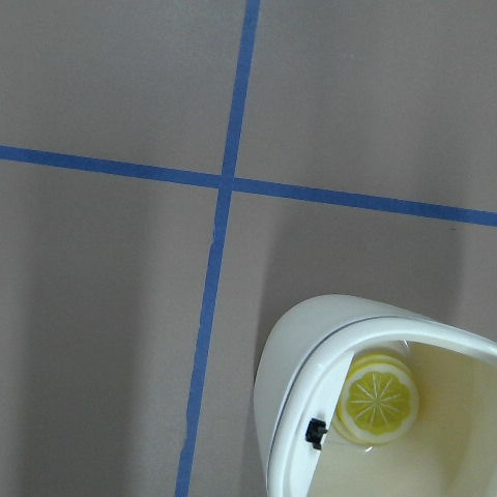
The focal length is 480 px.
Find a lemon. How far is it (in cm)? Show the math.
Location: (382, 403)
Endpoints: (365, 444), (394, 357)
Apparent size = √((394 − 365)² + (444 − 357)²) = 92 px
Physical size ≈ 6.7 cm
Depth = focal length × physical size ÷ apparent size = 480 × 6.7 ÷ 92 = 35.0 cm
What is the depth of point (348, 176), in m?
0.356
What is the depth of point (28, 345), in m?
0.367
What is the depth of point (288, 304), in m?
0.361
